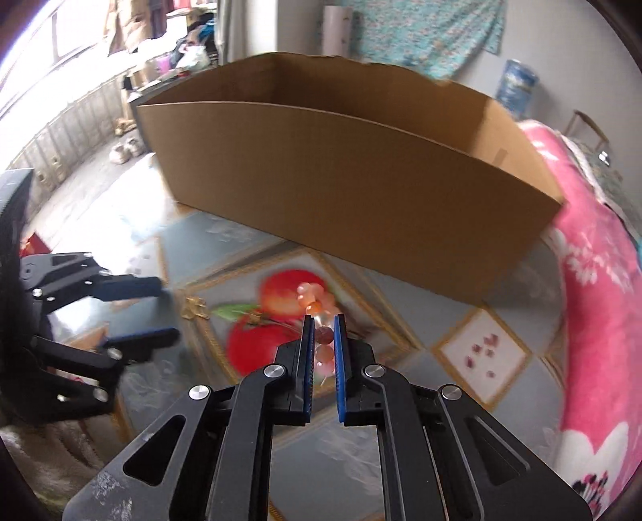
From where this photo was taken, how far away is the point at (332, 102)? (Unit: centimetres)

I'd estimate 26.1 cm.

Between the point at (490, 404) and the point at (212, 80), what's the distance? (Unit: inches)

That's roughly 15.4 in.

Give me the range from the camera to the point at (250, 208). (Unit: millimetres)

194 mm or so.

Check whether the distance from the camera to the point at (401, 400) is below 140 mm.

Yes.

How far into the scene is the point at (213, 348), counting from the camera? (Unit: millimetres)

Looks like 153 mm.

